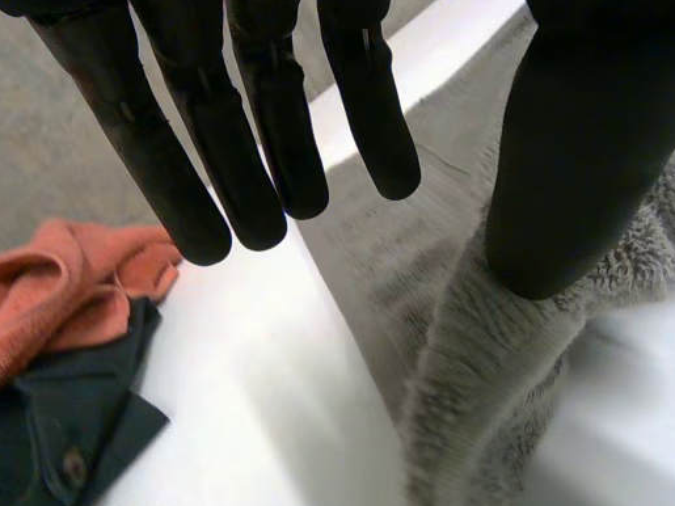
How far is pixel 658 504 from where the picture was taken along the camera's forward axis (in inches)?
4.87

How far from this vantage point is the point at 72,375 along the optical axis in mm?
291

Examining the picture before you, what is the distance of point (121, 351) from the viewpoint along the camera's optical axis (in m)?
0.326

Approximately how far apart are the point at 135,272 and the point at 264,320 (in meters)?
0.172

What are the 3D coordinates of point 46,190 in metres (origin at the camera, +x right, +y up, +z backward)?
(-0.338, 0.072, -0.604)

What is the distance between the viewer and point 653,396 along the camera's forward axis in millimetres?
143

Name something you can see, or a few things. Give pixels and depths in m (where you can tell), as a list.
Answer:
- dark garment (30, 480)
- orange cloth (30, 310): 0.286 m

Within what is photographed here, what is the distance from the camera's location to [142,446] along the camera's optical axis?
25.7 cm

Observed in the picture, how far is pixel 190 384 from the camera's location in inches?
11.15

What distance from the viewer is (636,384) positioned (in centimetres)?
14.7

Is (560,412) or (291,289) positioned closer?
(560,412)

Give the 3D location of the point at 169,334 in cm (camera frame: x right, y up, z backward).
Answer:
(-11.2, -5.5, -34.5)

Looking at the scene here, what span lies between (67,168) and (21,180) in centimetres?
4.9

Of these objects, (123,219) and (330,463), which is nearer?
(330,463)

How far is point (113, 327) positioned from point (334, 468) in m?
0.209

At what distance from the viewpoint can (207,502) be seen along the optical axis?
0.696 feet

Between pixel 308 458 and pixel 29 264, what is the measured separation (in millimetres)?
250
